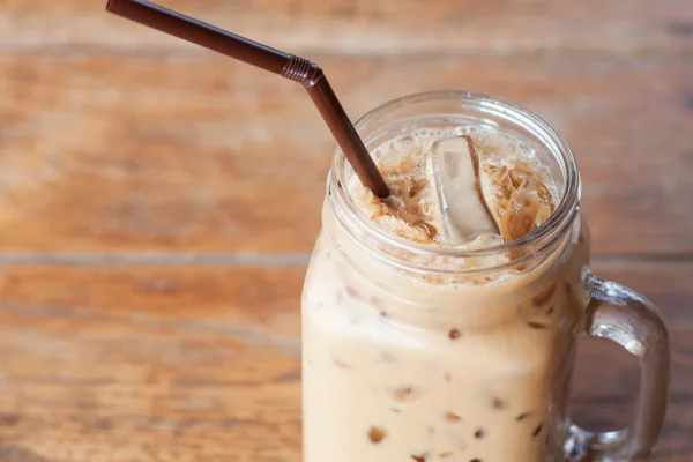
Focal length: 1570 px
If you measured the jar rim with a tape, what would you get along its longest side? I'd guess 70 mm.
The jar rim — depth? 473 mm.
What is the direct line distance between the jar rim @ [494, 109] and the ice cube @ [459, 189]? Roughly 43 mm.
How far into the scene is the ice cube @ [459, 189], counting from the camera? Roughly 440 mm.
